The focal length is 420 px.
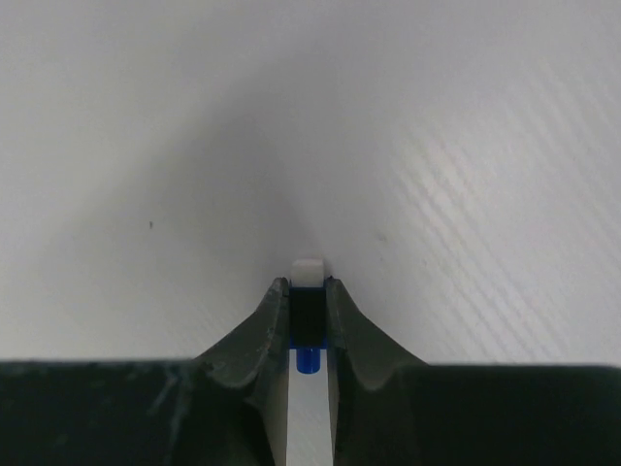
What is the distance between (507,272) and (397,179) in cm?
5.3

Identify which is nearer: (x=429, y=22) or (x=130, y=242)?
(x=429, y=22)

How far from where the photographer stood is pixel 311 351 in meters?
0.135

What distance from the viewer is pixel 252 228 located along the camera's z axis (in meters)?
0.157

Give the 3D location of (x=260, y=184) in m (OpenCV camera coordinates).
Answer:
(-0.018, -0.017, 0.153)

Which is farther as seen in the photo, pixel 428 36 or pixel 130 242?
pixel 130 242

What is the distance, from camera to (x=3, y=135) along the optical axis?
162mm

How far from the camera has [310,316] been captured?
0.132 metres

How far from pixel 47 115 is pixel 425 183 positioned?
0.142 m

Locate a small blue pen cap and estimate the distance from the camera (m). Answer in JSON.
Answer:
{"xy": [309, 357], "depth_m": 0.136}

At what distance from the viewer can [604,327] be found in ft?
0.490

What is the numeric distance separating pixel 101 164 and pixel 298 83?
3.18 inches

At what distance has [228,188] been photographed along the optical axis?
0.154 meters

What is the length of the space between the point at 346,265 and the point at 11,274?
0.463 ft

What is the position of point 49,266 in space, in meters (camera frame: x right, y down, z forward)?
(-0.108, 0.014, 0.173)

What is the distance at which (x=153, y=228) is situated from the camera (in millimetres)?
162

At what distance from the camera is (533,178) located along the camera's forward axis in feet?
0.462
